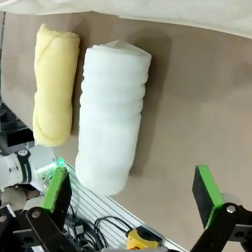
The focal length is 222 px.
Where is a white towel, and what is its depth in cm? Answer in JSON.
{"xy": [109, 119], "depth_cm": 26.9}
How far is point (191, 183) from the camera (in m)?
0.28
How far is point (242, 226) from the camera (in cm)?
9.0
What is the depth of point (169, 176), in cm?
30.4
